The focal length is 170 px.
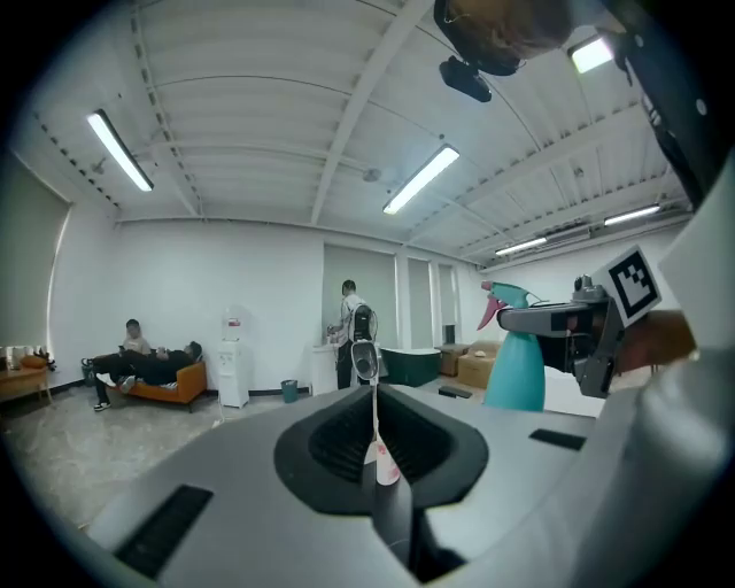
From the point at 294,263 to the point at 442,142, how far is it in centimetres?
242.8

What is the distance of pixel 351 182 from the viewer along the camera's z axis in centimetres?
188.6

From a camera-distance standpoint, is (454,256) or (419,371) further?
(454,256)

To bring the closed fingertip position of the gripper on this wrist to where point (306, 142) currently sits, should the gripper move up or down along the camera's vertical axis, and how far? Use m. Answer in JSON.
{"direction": "up", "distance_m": 1.507}

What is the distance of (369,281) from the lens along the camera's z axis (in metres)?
3.12

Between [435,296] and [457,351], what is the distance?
1.33 metres

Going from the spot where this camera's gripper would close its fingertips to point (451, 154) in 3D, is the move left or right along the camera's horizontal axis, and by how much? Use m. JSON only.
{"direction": "right", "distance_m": 0.684}

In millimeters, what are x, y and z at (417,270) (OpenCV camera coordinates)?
(1014, -517, 3580)

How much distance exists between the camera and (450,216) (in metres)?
2.31

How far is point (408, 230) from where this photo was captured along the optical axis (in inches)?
123.70

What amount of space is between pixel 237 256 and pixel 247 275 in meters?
0.33

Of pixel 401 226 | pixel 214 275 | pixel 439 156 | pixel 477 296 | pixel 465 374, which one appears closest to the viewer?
pixel 439 156

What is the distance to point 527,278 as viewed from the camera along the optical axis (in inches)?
134.38

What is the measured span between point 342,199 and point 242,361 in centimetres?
255.6

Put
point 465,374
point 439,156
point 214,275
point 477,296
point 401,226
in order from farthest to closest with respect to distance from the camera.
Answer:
point 477,296 > point 401,226 > point 465,374 > point 214,275 > point 439,156

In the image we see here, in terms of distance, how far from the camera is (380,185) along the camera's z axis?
6.439ft

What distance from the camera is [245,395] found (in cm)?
178.4

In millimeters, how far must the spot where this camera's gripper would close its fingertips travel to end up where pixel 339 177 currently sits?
2242

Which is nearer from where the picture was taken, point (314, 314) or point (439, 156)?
point (439, 156)

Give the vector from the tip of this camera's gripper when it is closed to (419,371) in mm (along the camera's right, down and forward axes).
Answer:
(796, 1182, 2482)

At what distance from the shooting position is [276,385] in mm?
2143

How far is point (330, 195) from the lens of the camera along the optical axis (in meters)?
2.12

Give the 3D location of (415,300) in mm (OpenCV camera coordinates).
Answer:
(926, 113, 3454)

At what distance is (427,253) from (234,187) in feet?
12.14

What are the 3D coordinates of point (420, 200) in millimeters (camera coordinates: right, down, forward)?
(731, -1351, 2243)

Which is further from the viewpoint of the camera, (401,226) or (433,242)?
(433,242)

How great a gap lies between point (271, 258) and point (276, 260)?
0.07 metres
